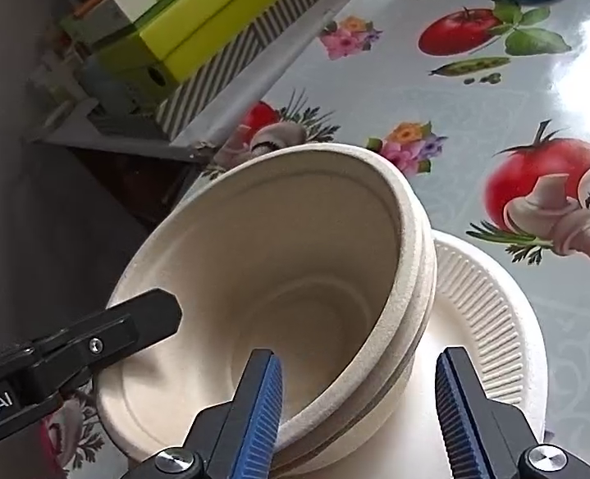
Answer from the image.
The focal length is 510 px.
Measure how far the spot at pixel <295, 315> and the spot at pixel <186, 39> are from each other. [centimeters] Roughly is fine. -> Around 37 cm
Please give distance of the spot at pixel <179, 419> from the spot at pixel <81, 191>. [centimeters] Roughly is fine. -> Around 102 cm
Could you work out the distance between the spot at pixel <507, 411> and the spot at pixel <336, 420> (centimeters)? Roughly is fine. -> Around 4 cm
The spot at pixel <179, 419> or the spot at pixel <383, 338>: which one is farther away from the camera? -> The spot at pixel <179, 419>
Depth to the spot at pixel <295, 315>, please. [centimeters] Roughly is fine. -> Around 21 cm
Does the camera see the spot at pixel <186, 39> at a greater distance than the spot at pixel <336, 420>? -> Yes
